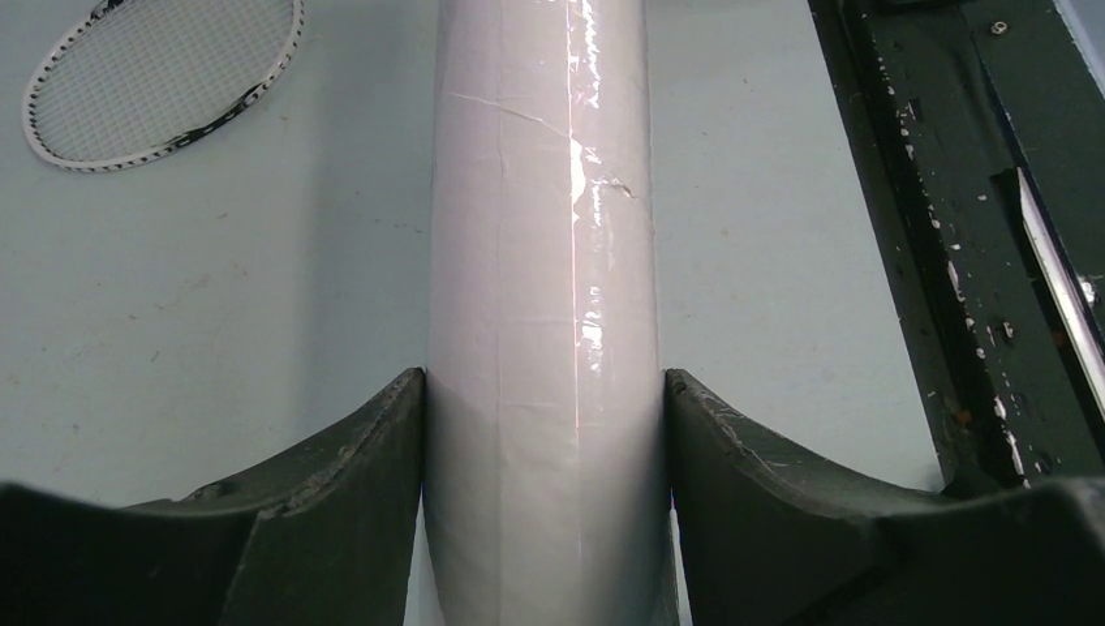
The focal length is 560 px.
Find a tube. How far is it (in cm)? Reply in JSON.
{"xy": [546, 481], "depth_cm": 11.2}
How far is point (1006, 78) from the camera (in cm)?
35.7
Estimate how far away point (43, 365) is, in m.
0.370
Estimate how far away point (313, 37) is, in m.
0.450
